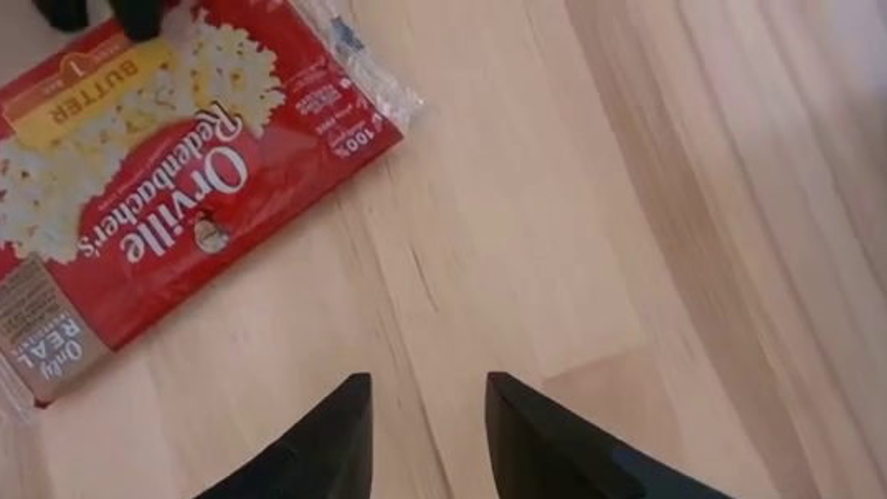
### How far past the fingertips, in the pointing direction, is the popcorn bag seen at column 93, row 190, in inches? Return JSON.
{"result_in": 3.8}

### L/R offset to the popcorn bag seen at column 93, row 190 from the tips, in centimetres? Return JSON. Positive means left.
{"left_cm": 11.5}

